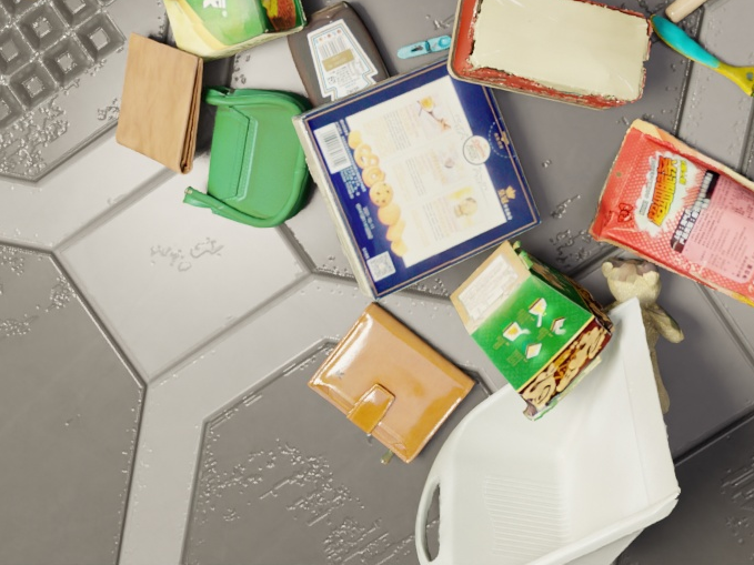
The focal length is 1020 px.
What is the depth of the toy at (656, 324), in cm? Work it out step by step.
Edge pixels: (608, 259), (669, 408)
Physical size ≈ 15.5 cm
Size in pixels = √((669 − 608)² + (408 − 259)²) = 161 px
Distance from the camera = focal length × physical size ÷ size in pixels = 1020 × 15.5 ÷ 161 = 98.2 cm
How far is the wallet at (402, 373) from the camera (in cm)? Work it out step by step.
Edge pixels: (338, 341), (443, 424)
Physical size ≈ 13.2 cm
Size in pixels = √((443 − 338)² + (424 − 341)²) = 134 px
Distance from the camera = focal length × physical size ÷ size in pixels = 1020 × 13.2 ÷ 134 = 100.5 cm
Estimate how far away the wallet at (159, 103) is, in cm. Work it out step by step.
Edge pixels: (169, 45), (153, 160)
Physical size ≈ 11.1 cm
Size in pixels = √((169 − 153)² + (160 − 45)²) = 116 px
Distance from the camera = focal length × physical size ÷ size in pixels = 1020 × 11.1 ÷ 116 = 97.6 cm
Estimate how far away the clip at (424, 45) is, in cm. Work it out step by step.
Edge pixels: (397, 54), (451, 41)
Physical size ≈ 5.3 cm
Size in pixels = √((451 − 397)² + (54 − 41)²) = 56 px
Distance from the camera = focal length × physical size ÷ size in pixels = 1020 × 5.3 ÷ 56 = 96.5 cm
